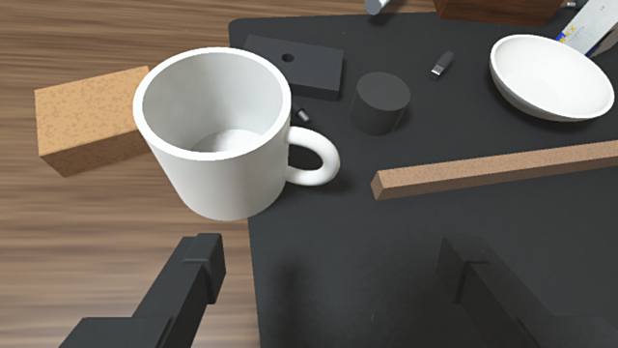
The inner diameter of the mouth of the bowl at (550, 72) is 0.101 m.
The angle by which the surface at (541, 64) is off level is 41°.
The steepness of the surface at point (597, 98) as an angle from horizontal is 55°.
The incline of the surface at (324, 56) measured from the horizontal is 0°.
